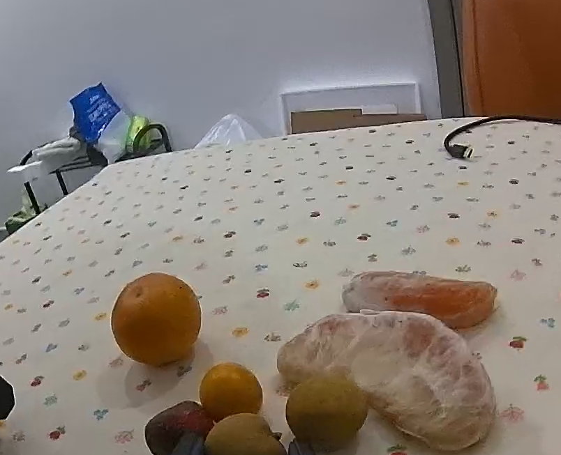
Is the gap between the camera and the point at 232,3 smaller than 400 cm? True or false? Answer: True.
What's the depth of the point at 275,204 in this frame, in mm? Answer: About 368 mm.
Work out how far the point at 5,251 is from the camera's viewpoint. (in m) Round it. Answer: About 0.41 m.
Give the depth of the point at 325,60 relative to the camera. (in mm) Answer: About 1665 mm.
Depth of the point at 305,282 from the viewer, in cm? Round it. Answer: About 27 cm.
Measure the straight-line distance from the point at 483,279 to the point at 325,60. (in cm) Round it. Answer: About 154 cm.
